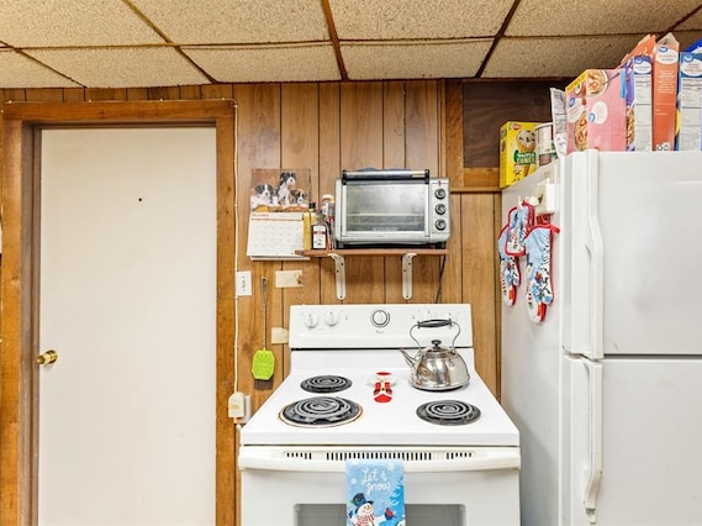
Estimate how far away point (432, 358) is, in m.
1.566
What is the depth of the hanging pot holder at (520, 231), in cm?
154.4
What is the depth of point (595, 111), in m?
1.291
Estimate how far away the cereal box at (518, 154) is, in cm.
174.6
